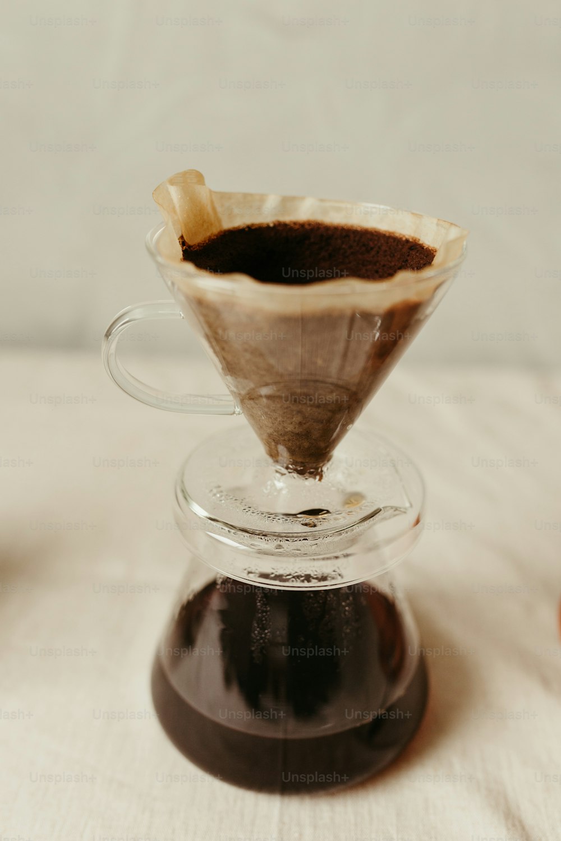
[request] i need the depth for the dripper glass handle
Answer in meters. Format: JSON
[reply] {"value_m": 0.397}
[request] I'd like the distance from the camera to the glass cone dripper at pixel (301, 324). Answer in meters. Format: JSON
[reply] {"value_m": 0.325}
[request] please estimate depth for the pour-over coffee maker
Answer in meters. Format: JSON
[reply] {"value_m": 0.395}
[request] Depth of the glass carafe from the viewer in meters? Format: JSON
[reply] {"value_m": 0.398}
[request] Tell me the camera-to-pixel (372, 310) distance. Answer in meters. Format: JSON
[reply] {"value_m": 0.326}
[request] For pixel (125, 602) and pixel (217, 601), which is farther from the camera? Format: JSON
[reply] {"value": "pixel (125, 602)"}
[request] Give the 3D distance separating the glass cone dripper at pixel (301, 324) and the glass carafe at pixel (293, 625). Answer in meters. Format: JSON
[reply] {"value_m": 0.132}
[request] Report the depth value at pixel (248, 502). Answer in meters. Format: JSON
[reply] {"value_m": 0.395}
